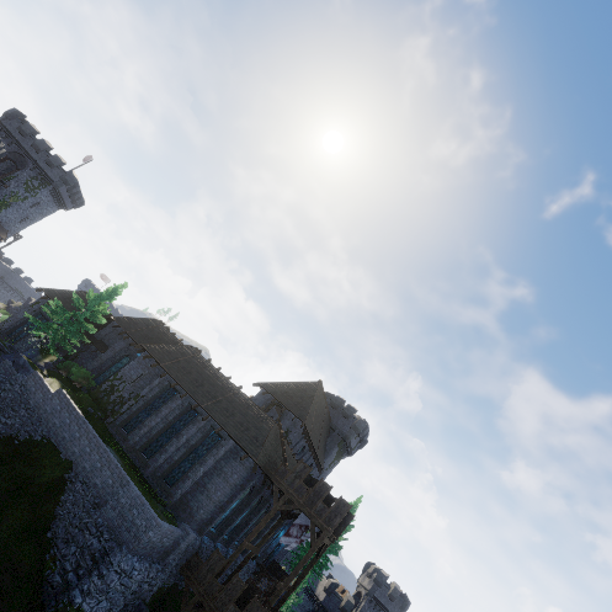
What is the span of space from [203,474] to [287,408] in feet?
42.5

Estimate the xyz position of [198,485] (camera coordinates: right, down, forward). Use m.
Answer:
(-7.43, 12.79, 28.28)

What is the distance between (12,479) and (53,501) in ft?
9.21

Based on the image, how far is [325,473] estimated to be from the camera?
5410 centimetres

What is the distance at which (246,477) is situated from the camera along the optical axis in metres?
29.6

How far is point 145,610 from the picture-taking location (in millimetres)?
23193

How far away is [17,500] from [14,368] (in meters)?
11.8

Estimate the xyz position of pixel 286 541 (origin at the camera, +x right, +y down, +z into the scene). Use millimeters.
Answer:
(-1348, 17658, 29250)

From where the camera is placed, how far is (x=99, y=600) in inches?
796

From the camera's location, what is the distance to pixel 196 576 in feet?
86.6

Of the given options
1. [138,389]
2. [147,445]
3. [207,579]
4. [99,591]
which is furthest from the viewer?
[138,389]

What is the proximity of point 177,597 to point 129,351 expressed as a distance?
72.8 feet

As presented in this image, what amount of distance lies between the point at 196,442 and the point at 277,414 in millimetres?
17972

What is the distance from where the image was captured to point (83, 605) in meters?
19.9

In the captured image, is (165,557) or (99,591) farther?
(165,557)

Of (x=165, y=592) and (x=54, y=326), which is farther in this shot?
(x=54, y=326)

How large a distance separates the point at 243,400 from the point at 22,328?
24.5 meters

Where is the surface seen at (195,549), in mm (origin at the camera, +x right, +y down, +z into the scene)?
(-7563, 17026, 27719)

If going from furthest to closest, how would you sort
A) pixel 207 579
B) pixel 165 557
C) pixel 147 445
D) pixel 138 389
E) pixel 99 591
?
pixel 138 389 > pixel 147 445 > pixel 207 579 > pixel 165 557 > pixel 99 591

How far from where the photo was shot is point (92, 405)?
1323 inches

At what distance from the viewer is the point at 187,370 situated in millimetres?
35098

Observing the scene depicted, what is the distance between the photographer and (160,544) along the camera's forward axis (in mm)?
23640
